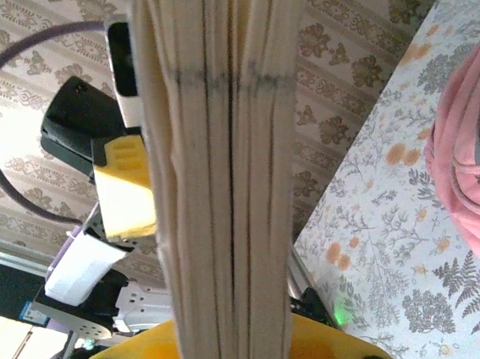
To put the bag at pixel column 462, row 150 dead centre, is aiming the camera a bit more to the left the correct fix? no
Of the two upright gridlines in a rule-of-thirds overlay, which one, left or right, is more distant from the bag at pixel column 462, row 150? left
